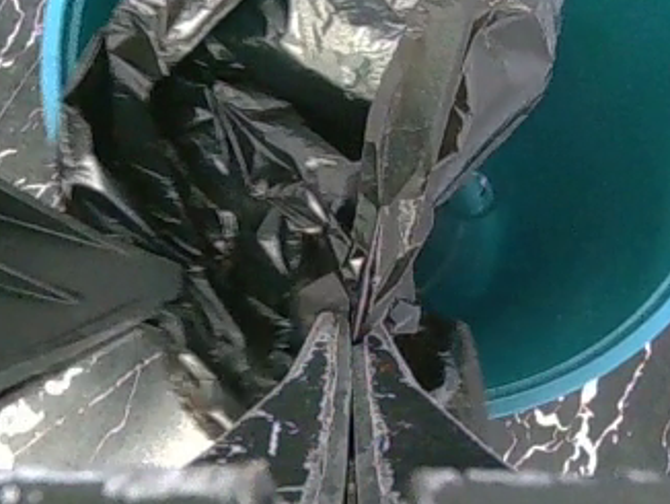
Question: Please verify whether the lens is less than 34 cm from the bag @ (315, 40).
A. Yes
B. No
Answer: A

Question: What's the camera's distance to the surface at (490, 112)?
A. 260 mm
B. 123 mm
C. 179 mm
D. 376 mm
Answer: C

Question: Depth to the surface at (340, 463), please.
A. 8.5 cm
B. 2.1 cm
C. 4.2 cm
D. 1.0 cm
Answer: A

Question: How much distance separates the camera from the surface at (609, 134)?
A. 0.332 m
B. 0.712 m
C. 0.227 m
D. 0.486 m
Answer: A

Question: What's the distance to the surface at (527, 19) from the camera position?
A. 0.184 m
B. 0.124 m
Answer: A

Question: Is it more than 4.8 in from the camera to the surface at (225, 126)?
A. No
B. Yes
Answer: B

